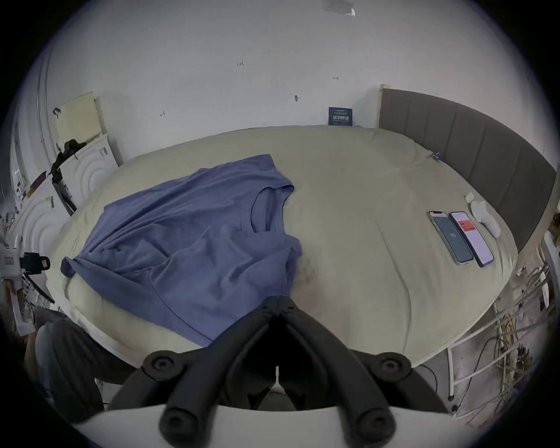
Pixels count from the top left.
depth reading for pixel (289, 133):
75.9 centimeters.
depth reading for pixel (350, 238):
25.3 centimeters.
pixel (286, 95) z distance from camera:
87.5 centimeters.
